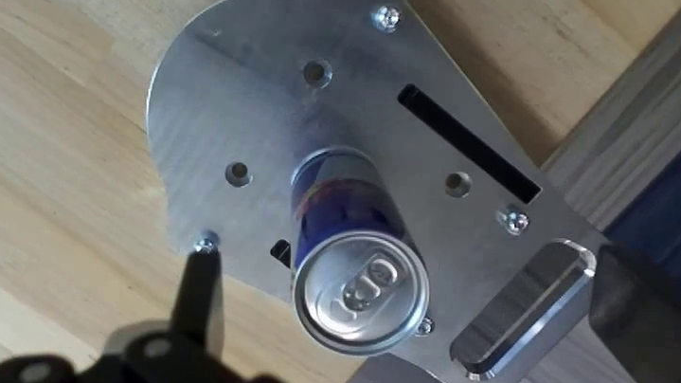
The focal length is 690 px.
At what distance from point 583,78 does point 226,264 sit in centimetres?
23.1

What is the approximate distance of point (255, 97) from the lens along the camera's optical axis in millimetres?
378

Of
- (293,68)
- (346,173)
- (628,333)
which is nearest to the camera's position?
(628,333)

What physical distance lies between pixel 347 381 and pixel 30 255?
0.700ft

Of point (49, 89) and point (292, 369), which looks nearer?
point (49, 89)

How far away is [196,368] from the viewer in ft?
0.356

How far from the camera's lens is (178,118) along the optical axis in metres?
0.376

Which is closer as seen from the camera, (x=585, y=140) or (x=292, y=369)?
(x=292, y=369)

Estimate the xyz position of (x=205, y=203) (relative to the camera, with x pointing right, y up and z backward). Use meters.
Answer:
(-0.078, -0.007, -0.392)

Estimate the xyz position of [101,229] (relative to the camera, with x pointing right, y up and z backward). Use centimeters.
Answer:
(-14.4, -2.3, -40.8)

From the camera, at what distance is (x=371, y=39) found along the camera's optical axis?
37.6 centimetres

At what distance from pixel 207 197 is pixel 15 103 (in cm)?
12.3

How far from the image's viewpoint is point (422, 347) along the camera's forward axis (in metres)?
0.431

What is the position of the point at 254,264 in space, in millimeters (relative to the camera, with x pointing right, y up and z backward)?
(-51, -43, -407)

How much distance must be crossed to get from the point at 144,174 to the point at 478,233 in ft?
0.653

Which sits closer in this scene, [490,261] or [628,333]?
[628,333]

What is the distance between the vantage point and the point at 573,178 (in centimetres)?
121.3

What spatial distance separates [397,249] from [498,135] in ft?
0.510

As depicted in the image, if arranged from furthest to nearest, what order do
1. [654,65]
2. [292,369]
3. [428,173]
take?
[654,65] → [292,369] → [428,173]

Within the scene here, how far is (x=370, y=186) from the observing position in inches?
12.97

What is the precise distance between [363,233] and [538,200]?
0.585 ft

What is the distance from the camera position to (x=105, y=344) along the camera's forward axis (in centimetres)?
42.6

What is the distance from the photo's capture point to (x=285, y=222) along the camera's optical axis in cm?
40.2
